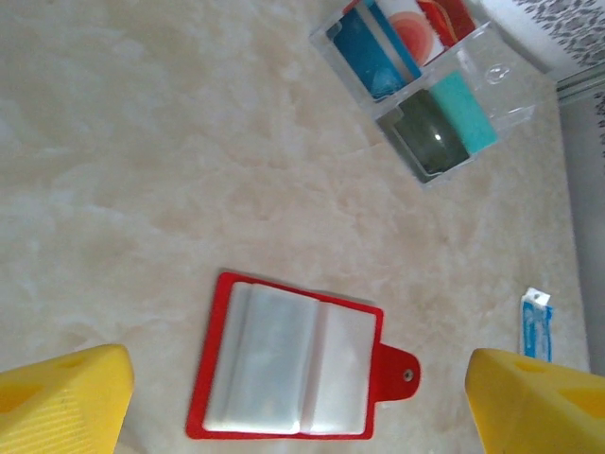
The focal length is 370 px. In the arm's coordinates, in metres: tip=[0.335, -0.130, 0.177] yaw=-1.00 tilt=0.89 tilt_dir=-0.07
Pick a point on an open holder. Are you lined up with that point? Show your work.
Open holder: pixel (289, 364)
Going straight down, the gripper lands at: (136, 334)
Error right in the picture ≈ 0.104 m
Error up in the picture ≈ -0.023 m
Picture right, in the arm's axes = (cos(yaw), sin(yaw)) = (cos(-1.00), sin(-1.00)) = (0.540, -0.841)
Picture up, in the arm's axes = (-sin(yaw), cos(yaw)) = (0.841, 0.540)
Move = error right · picture right + error up · picture up = 0.104 · (0.540, -0.841) + (-0.023) · (0.841, 0.540) = (0.037, -0.100) m
Target = tip + move = (0.335, -0.130) + (0.037, -0.100) = (0.372, -0.230) m
Length of the move = √(0.037² + (-0.100)²) = 0.107 m
Lined up (within 0.02 m)? 0.107 ≥ 0.02, so no
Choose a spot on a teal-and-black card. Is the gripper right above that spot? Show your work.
Teal-and-black card: pixel (444, 123)
Going straight down, the gripper lands at: (136, 334)
Error right in the picture ≈ 0.251 m
Error up in the picture ≈ 0.194 m
Picture right, in the arm's axes = (cos(yaw), sin(yaw)) = (cos(-1.00), sin(-1.00)) = (0.540, -0.841)
Picture up, in the arm's axes = (-sin(yaw), cos(yaw)) = (0.841, 0.540)
Move = error right · picture right + error up · picture up = 0.251 · (0.540, -0.841) + 0.194 · (0.841, 0.540) = (0.299, -0.106) m
Target = tip + move = (0.335, -0.130) + (0.299, -0.106) = (0.634, -0.236) m
Length of the move = √(0.299² + (-0.106)²) = 0.317 m
Lined up (within 0.02 m)? 0.317 ≥ 0.02, so no
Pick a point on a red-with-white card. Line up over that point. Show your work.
Red-with-white card: pixel (425, 21)
Going straight down, the gripper lands at: (136, 334)
Error right in the picture ≈ 0.197 m
Error up in the picture ≈ 0.267 m
Picture right, in the arm's axes = (cos(yaw), sin(yaw)) = (cos(-1.00), sin(-1.00)) = (0.540, -0.841)
Picture up, in the arm's axes = (-sin(yaw), cos(yaw)) = (0.841, 0.540)
Move = error right · picture right + error up · picture up = 0.197 · (0.540, -0.841) + 0.267 · (0.841, 0.540) = (0.331, -0.021) m
Target = tip + move = (0.335, -0.130) + (0.331, -0.021) = (0.666, -0.151) m
Length of the move = √(0.331² + (-0.021)²) = 0.332 m
Already lined up (within 0.02 m)? 0.332 ≥ 0.02, so no
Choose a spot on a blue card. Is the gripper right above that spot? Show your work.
Blue card: pixel (367, 59)
Going straight down, the gripper lands at: (136, 334)
Error right in the picture ≈ 0.172 m
Error up in the picture ≈ 0.245 m
Picture right, in the arm's axes = (cos(yaw), sin(yaw)) = (cos(-1.00), sin(-1.00)) = (0.540, -0.841)
Picture up, in the arm's axes = (-sin(yaw), cos(yaw)) = (0.841, 0.540)
Move = error right · picture right + error up · picture up = 0.172 · (0.540, -0.841) + 0.245 · (0.841, 0.540) = (0.299, -0.012) m
Target = tip + move = (0.335, -0.130) + (0.299, -0.012) = (0.634, -0.142) m
Length of the move = √(0.299² + (-0.012)²) = 0.299 m
Lined up (within 0.02 m)? 0.299 ≥ 0.02, so no
